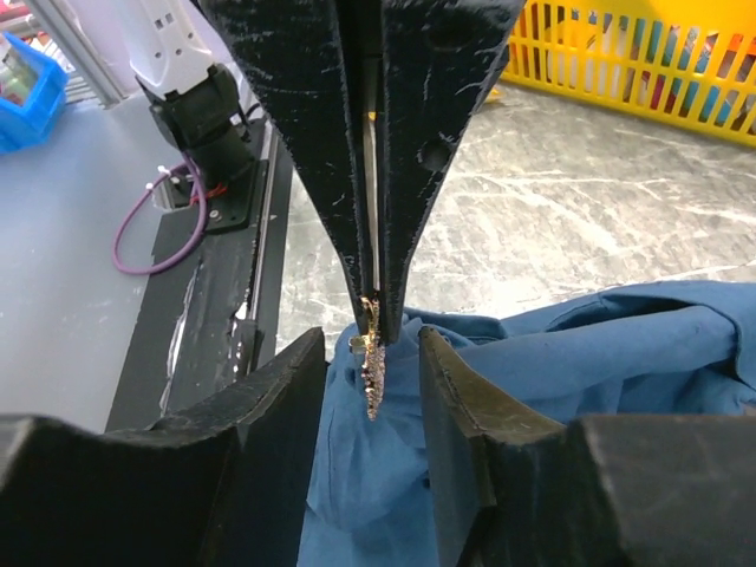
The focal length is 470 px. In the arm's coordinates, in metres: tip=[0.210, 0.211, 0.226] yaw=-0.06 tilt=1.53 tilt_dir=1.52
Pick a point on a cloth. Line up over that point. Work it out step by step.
Cloth: at (667, 347)
Where the gripper would land: (370, 338)
Offset right in the image ~ 0.151 m
Offset up in the image ~ 0.065 m
Image right, in the arm's axes = (cos(yaw), sin(yaw)) = (cos(-0.06), sin(-0.06)) = (0.998, -0.060)
Image up, in the arm's axes = (-sin(yaw), cos(yaw)) = (0.060, 0.998)
Move = offset right * image right + offset up * image up = 0.151 * (0.998, -0.060) + 0.065 * (0.060, 0.998) = (0.155, 0.056) m
Target = tip + move = (0.210, 0.211) + (0.155, 0.056) = (0.365, 0.267) m
Length of the move = sqrt(0.155**2 + 0.056**2) = 0.165 m
Already lined up (within 0.02 m)? 0.165 >= 0.02, so no
